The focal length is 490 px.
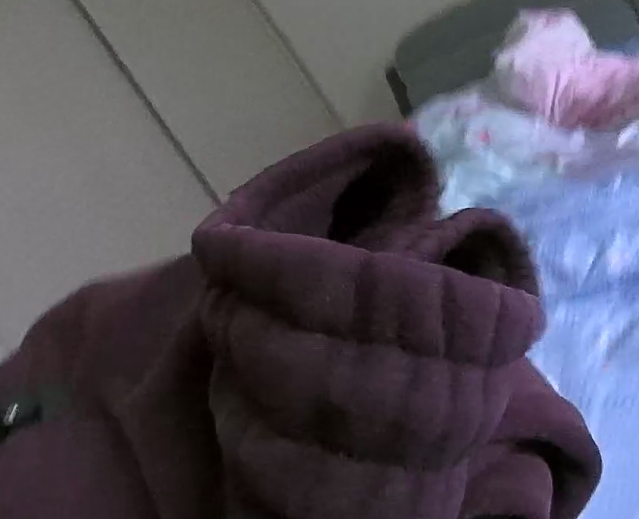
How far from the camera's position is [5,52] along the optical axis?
1128 millimetres

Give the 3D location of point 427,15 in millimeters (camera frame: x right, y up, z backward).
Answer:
(414, 1026, -1785)

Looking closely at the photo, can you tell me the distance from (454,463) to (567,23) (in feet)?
3.545

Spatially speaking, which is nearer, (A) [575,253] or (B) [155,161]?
(A) [575,253]

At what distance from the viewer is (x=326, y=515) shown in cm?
7.9

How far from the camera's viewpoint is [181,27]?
1688 millimetres

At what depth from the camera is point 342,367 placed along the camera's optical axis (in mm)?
80

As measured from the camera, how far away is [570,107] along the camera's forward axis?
2.309 feet

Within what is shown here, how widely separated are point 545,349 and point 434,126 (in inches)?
29.65

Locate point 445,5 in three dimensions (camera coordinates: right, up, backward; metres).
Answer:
(0.472, 1.053, -1.724)

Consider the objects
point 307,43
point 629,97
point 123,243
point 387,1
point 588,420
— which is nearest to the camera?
point 588,420

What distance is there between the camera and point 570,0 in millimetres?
1294

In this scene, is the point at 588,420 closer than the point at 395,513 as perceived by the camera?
No

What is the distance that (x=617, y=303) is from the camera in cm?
33.4

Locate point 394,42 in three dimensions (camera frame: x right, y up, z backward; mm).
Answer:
(299, 940, -1915)

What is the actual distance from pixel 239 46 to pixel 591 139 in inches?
64.38

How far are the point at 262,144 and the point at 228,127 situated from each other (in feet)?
0.517

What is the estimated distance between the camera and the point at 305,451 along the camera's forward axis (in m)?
0.083

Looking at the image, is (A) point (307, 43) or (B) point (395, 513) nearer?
(B) point (395, 513)

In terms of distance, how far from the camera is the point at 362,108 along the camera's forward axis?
7.060ft

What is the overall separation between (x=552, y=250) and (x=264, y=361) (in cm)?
42.0

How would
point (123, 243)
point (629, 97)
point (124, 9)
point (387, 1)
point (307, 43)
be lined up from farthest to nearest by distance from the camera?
point (307, 43), point (387, 1), point (124, 9), point (123, 243), point (629, 97)

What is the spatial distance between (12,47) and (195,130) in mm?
698
